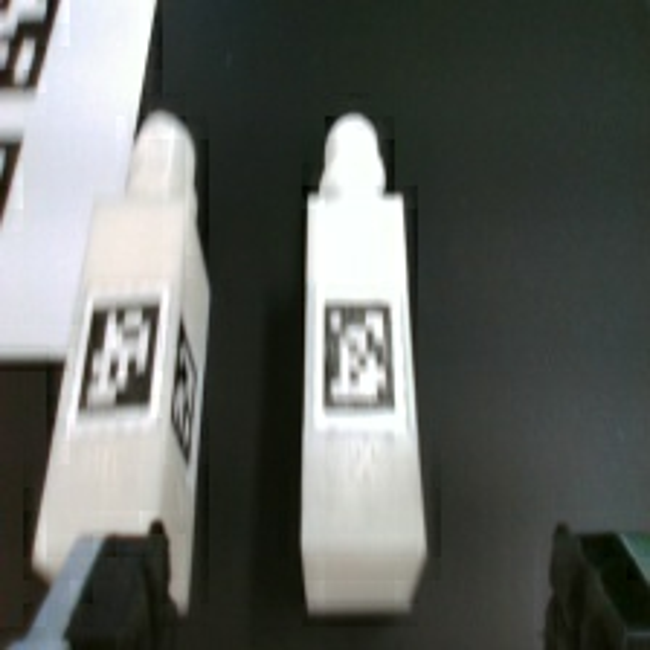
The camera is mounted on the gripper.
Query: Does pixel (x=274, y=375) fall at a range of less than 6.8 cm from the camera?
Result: No.
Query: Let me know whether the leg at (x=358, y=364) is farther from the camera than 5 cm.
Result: Yes.
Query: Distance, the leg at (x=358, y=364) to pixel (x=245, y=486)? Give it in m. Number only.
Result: 0.047
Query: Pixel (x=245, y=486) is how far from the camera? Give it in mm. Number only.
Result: 147
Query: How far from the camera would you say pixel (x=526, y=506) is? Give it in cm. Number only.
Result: 14.5
